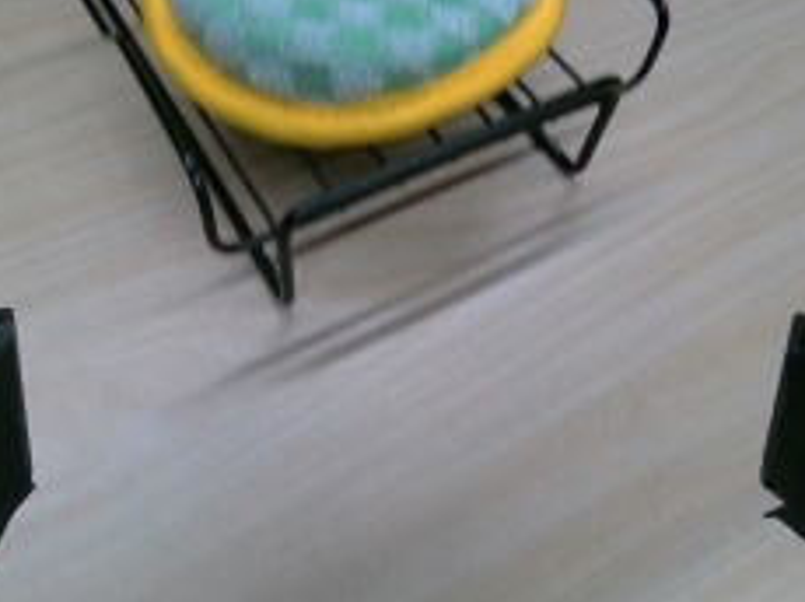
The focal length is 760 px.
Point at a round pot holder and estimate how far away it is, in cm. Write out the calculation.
Position in the image: (355, 5)
Edge pixels: (145, 12), (561, 12)
Size in the image = 561 - 145 = 416 px
True size ≈ 11.4 cm
Depth = focal length × true size / size in the image = 760 × 11.4 / 416 = 20.8 cm
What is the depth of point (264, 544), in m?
0.188
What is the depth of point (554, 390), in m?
0.211
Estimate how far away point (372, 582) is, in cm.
18.3
